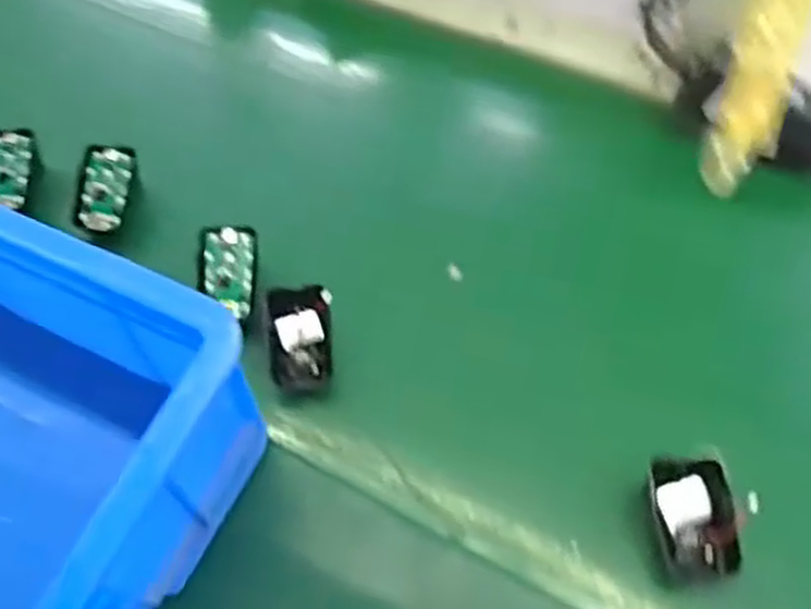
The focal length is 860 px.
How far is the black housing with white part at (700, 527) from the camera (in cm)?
49.1
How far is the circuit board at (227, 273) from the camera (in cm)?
59.9
